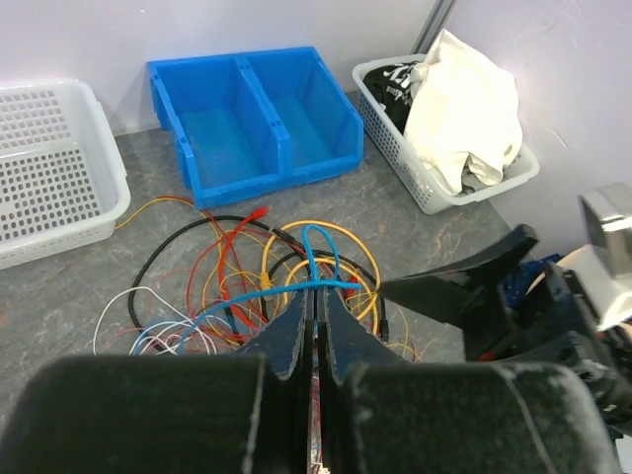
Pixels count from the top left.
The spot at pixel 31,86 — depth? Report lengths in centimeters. 54.6 centimeters
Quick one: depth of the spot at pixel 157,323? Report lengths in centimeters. 53.0 centimeters
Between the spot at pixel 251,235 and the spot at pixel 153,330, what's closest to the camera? The spot at pixel 153,330
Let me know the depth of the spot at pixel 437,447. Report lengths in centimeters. 3.0 centimeters
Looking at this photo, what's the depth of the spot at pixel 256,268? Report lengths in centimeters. 60.6 centimeters
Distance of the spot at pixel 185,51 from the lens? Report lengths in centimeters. 62.7 centimeters
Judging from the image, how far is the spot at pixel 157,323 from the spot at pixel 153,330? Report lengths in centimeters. 1.1 centimeters
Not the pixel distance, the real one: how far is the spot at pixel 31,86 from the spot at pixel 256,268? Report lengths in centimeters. 41.3 centimeters
